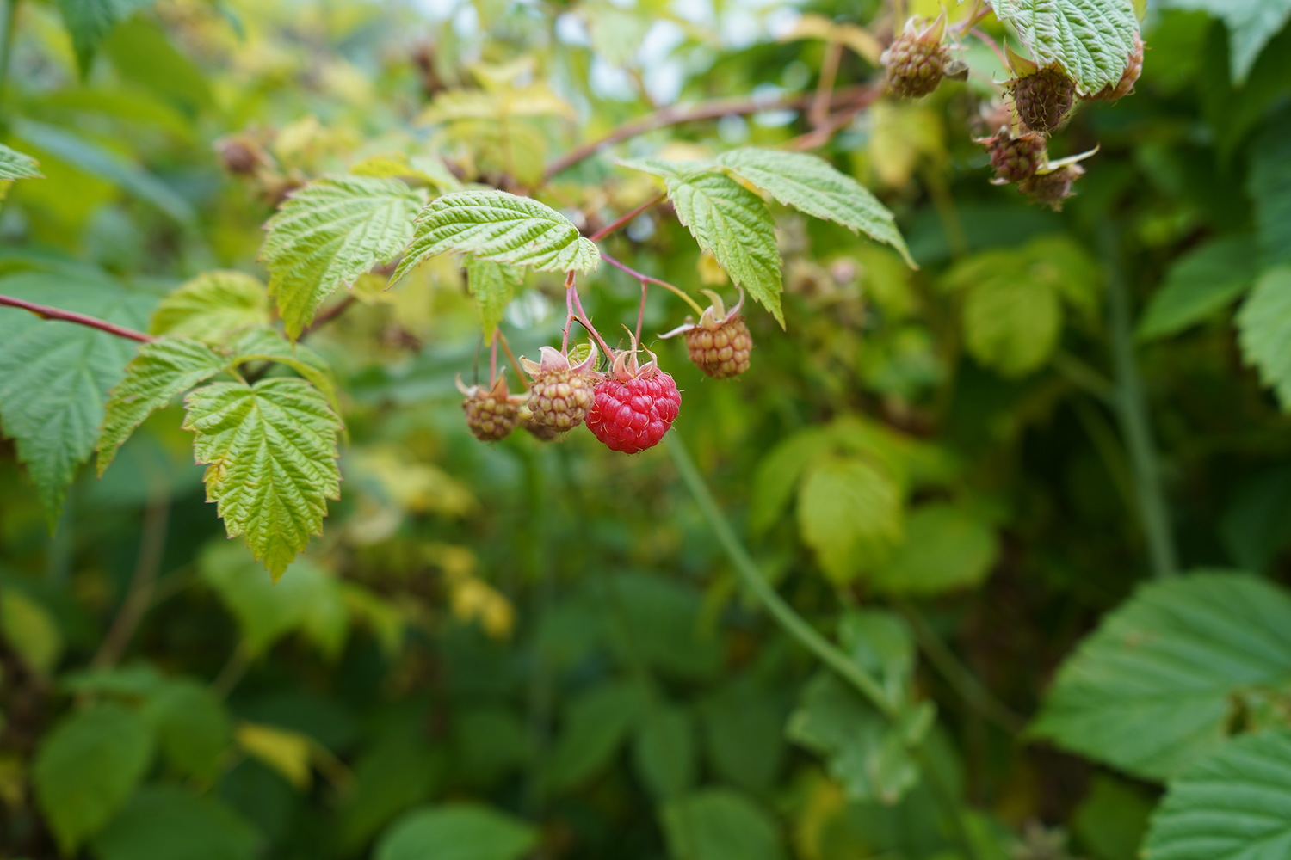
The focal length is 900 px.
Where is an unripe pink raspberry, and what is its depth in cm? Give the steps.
Position in the image: (634, 404)
Endpoints: (616, 450), (653, 353)
Size in the image = sqrt((653 - 616)**2 + (450 - 353)**2) = 104 px
Actual size ~ 2.1 cm
Distance from the camera = focal length * actual size / size in the image = 900 * 2.1 / 104 = 18.2 cm
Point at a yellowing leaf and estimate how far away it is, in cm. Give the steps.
Position in the image: (266, 462)
Endpoints: (243, 384), (294, 557)
Size in the image = sqrt((294 - 243)**2 + (557 - 384)**2) = 180 px
Actual size ~ 3.7 cm
Distance from the camera = focal length * actual size / size in the image = 900 * 3.7 / 180 = 18.5 cm
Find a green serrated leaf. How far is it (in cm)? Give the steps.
Position in the image: (498, 232)
Endpoints: (418, 224), (594, 245)
Size in the image = sqrt((594 - 418)**2 + (245 - 224)**2) = 177 px
Actual size ~ 3.4 cm
Distance from the camera = focal length * actual size / size in the image = 900 * 3.4 / 177 = 17.3 cm
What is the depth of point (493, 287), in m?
0.190
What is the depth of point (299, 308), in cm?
19.2
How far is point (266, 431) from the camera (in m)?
0.189
